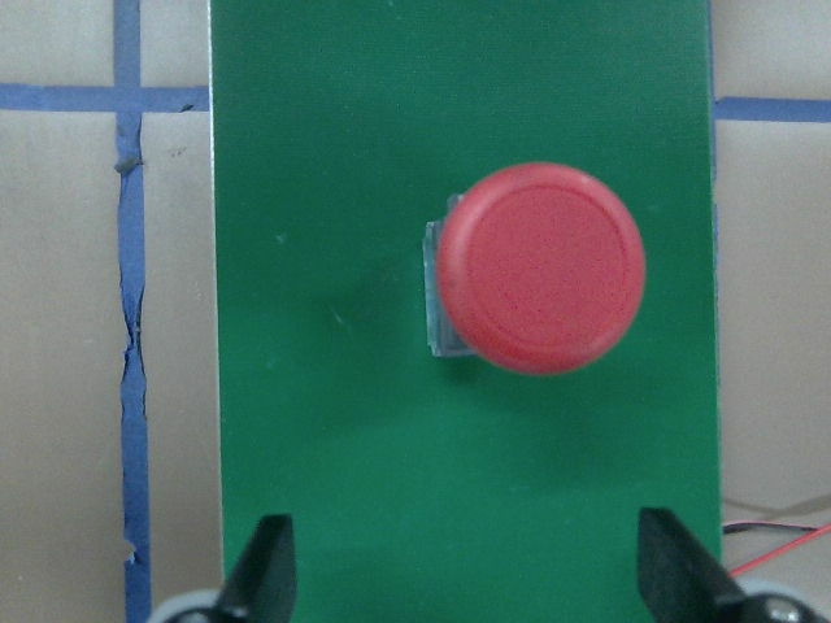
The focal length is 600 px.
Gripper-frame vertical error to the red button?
Up: 71 mm.
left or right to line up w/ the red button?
Right.
